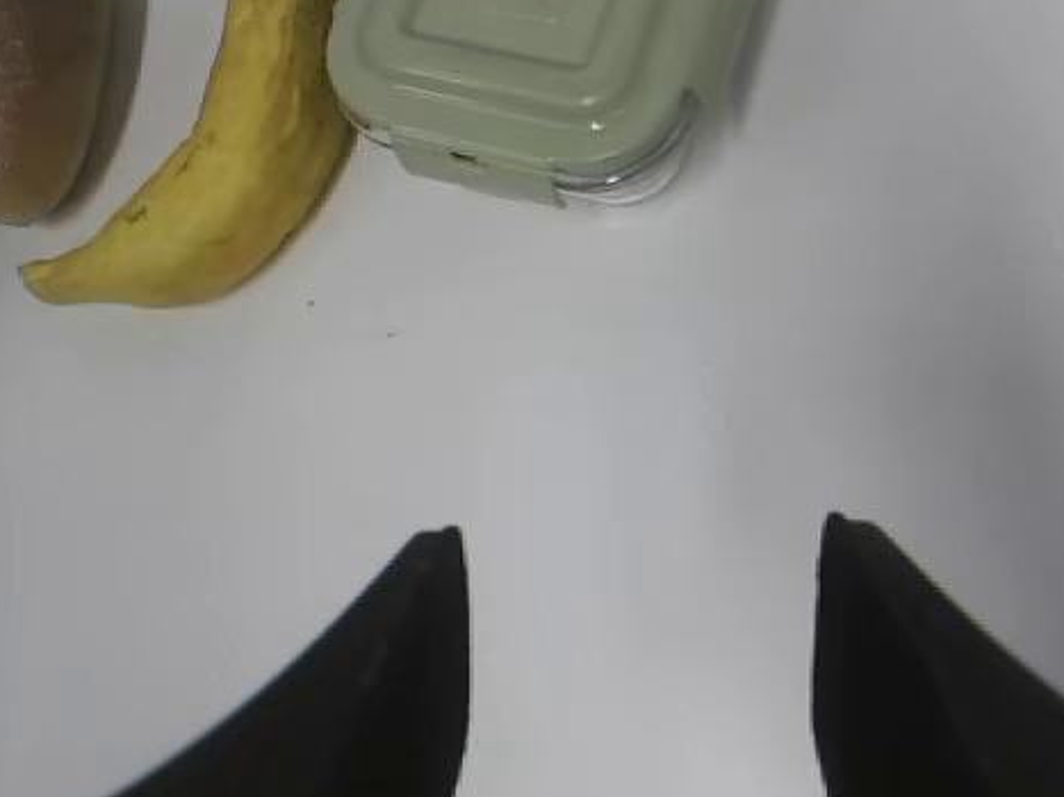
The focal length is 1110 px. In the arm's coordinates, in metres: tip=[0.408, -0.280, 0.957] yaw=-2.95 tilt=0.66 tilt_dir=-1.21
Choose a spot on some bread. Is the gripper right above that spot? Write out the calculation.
Bread: at (3, 46)
Going straight down, the gripper lands at: (718, 617)
Gap right in the picture ≈ -0.200 m
Gap up in the picture ≈ 0.165 m
Picture right, in the arm's axes = (cos(yaw), sin(yaw)) = (cos(-2.95), sin(-2.95)) = (-0.982, -0.190)
Picture up, in the arm's axes = (-sin(yaw), cos(yaw)) = (0.190, -0.982)
Move = gap right · picture right + gap up · picture up = -0.200 · (-0.982, -0.190) + 0.165 · (0.190, -0.982) = (0.228, -0.124) m
Target = tip + move = (0.408, -0.280) + (0.228, -0.124) = (0.636, -0.404) m
Distance to move = √(0.228² + (-0.124)²) = 0.260 m
Lined up (within 0.02 m)? 0.260 ≥ 0.02, so no
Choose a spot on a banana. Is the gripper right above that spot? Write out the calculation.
Banana: at (233, 140)
Going straight down, the gripper lands at: (718, 617)
Gap right in the picture ≈ -0.134 m
Gap up in the picture ≈ 0.137 m
Picture right, in the arm's axes = (cos(yaw), sin(yaw)) = (cos(-2.95), sin(-2.95)) = (-0.982, -0.190)
Picture up, in the arm's axes = (-sin(yaw), cos(yaw)) = (0.190, -0.982)
Move = gap right · picture right + gap up · picture up = -0.134 · (-0.982, -0.190) + 0.137 · (0.190, -0.982) = (0.158, -0.109) m
Target = tip + move = (0.408, -0.280) + (0.158, -0.109) = (0.566, -0.389) m
Distance to move = √(0.158² + (-0.109)²) = 0.192 m
Lined up (within 0.02 m)? 0.192 ≥ 0.02, so no
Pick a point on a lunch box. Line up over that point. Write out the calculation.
Lunch box: at (541, 14)
Going straight down, the gripper lands at: (718, 617)
Gap right in the picture ≈ -0.039 m
Gap up in the picture ≈ 0.153 m
Picture right, in the arm's axes = (cos(yaw), sin(yaw)) = (cos(-2.95), sin(-2.95)) = (-0.982, -0.190)
Picture up, in the arm's axes = (-sin(yaw), cos(yaw)) = (0.190, -0.982)
Move = gap right · picture right + gap up · picture up = -0.039 · (-0.982, -0.190) + 0.153 · (0.190, -0.982) = (0.067, -0.143) m
Target = tip + move = (0.408, -0.280) + (0.067, -0.143) = (0.475, -0.423) m
Distance to move = √(0.067² + (-0.143)²) = 0.158 m
Lined up before the move (within 0.02 m)? 0.158 ≥ 0.02, so no
